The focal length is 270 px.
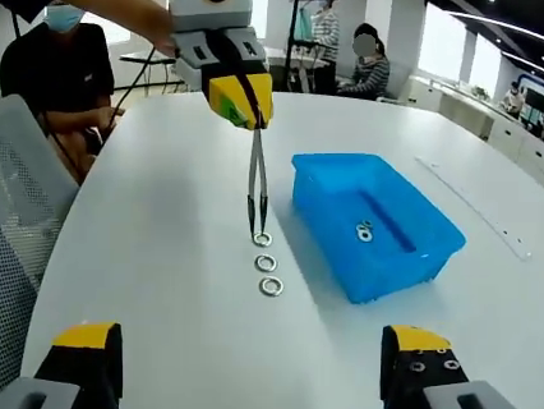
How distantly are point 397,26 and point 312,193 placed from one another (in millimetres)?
4303

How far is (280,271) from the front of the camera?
22.2 centimetres

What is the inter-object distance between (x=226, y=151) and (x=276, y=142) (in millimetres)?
92

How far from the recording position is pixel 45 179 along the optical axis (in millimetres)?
242

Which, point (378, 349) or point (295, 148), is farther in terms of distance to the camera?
point (295, 148)

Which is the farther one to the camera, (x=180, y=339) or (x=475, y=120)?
(x=475, y=120)

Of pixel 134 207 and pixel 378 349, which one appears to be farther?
pixel 134 207

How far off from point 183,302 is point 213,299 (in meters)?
0.024

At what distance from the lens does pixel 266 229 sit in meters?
0.265

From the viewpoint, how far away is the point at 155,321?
167 mm

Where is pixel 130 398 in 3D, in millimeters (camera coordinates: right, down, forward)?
(-85, 120, 117)

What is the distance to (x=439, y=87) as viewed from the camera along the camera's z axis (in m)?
2.528

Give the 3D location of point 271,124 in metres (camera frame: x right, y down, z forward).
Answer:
(0.000, -0.158, 0.518)

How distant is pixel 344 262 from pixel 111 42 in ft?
15.427

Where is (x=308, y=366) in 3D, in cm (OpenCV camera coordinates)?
(2.6, 10.7, 15.5)

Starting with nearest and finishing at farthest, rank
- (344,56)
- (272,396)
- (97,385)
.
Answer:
(97,385)
(272,396)
(344,56)

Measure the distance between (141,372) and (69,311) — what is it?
0.081m

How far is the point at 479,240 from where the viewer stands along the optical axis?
284mm

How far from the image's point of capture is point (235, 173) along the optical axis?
0.349 m

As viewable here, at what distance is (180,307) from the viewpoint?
0.596 feet

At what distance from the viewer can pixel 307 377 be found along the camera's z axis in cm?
14.8

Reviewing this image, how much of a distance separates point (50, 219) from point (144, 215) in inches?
5.42

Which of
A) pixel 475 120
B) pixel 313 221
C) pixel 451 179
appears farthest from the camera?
pixel 475 120
